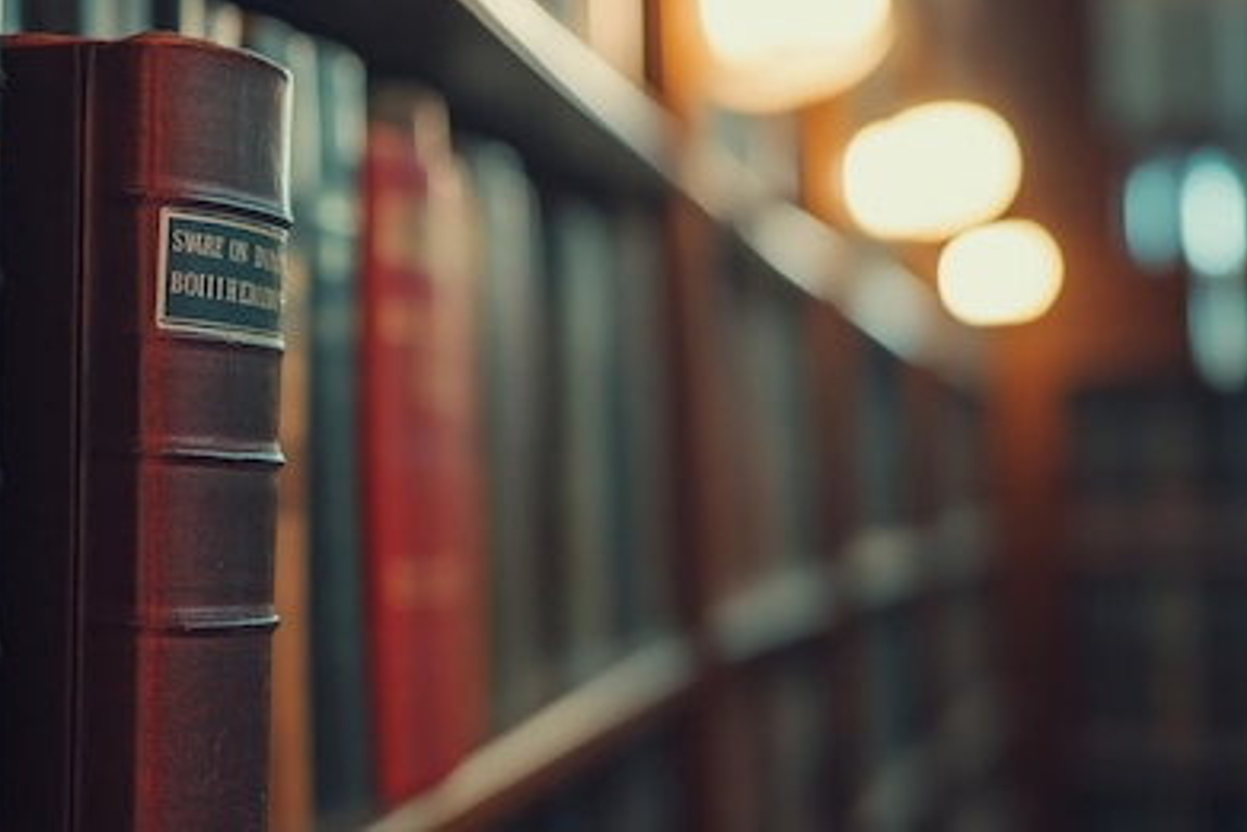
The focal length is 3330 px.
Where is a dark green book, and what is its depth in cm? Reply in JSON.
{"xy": [515, 425], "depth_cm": 129.4}
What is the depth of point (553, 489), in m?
1.355
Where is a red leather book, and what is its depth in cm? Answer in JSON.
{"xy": [419, 451], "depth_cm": 109.9}
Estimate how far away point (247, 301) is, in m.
0.843
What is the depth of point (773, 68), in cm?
175.8
